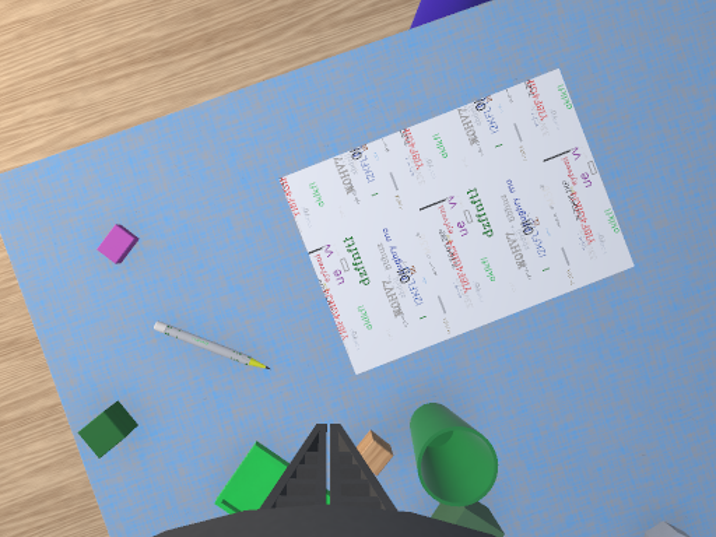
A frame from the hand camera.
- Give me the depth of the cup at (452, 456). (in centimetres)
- 45.8 cm
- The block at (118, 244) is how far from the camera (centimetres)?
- 43.9 cm
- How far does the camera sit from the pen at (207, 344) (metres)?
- 0.454 m
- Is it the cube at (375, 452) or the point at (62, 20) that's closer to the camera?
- The cube at (375, 452)
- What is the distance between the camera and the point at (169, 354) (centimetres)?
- 46.1 cm
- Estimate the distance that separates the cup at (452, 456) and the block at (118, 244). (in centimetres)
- 37.9 cm
